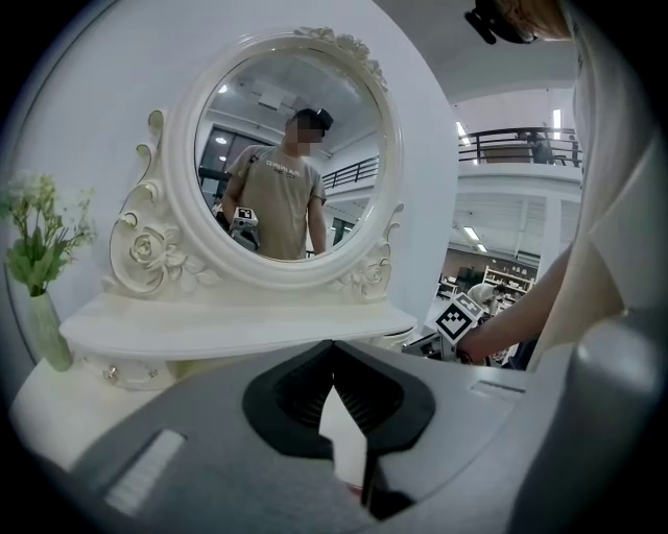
Q: In three-dimensional space, how far apart are the shelf @ [239, 324] and the surface at [405, 291]? Round it. Answer in a sentence.
A: The distance is about 59 cm.
Q: Measure the straight-line distance from the surface at [461, 179] to the surface at [197, 312]. Round it. Tell me briefly.
A: Just about 371 cm.
Q: What is the depth value of the surface at [289, 332]? Round it. Answer in a sentence.
A: I'd estimate 25 cm.
